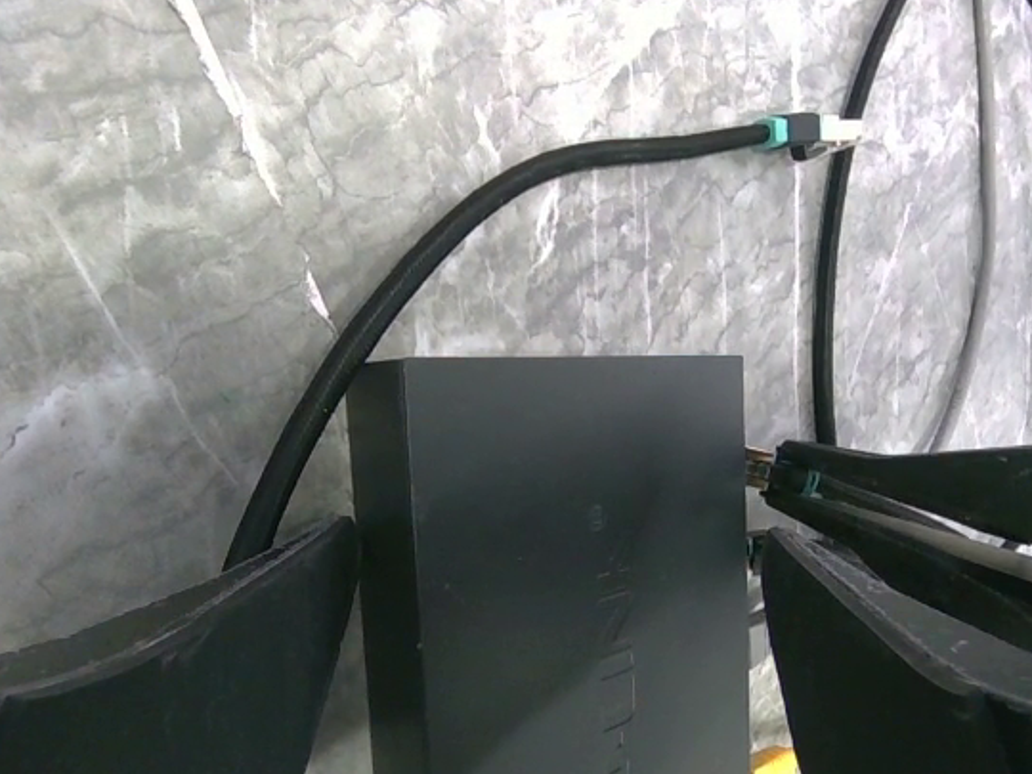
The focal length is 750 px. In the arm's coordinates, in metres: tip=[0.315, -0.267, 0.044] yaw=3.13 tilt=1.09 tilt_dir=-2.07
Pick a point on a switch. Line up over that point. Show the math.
Switch: pixel (568, 622)
Spot straight below the gripper: (540, 540)
Error right in the image ≈ 0.008 m
Error up in the image ≈ -0.018 m
Image right, in the arm's axes = (cos(yaw), sin(yaw)) = (cos(3.13), sin(3.13)) = (-1.000, 0.012)
Image up, in the arm's axes = (-sin(yaw), cos(yaw)) = (-0.012, -1.000)
Move = error right × image right + error up × image up = 0.008 × (-1.000, 0.012) + (-0.018) × (-0.012, -1.000) = (-0.008, 0.018) m
New position = tip + move = (0.315, -0.267) + (-0.008, 0.018) = (0.307, -0.249) m
Length of the move = √((-0.008)² + 0.018²) = 0.01970 m
Already lined up (within 0.02 m)? 0.01970 < 0.02, so yes
